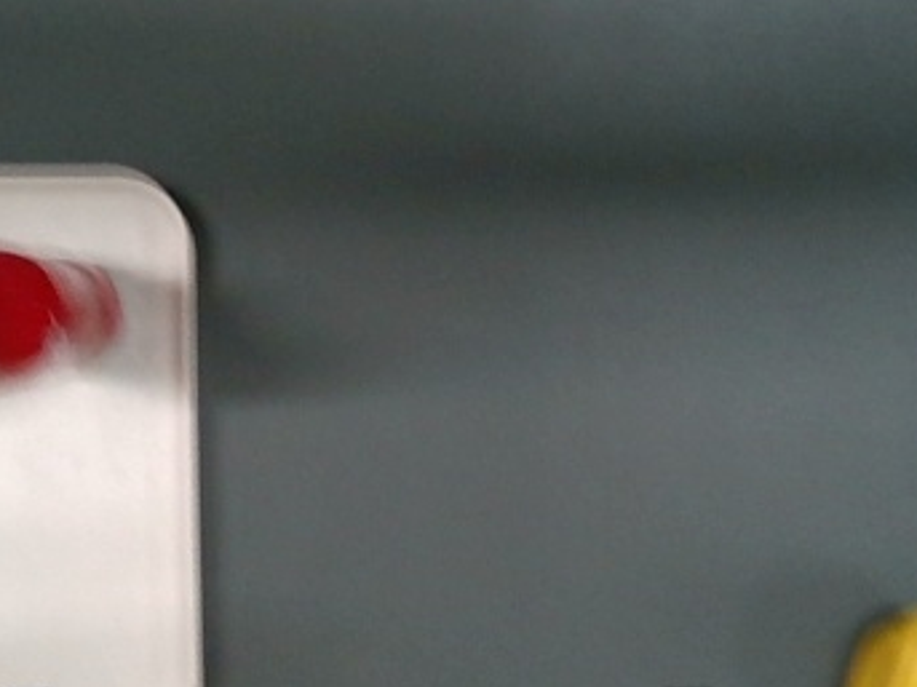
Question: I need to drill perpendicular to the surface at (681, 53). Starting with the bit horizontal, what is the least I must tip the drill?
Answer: 90 deg.

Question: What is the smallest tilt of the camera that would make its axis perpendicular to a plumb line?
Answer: 82 deg.

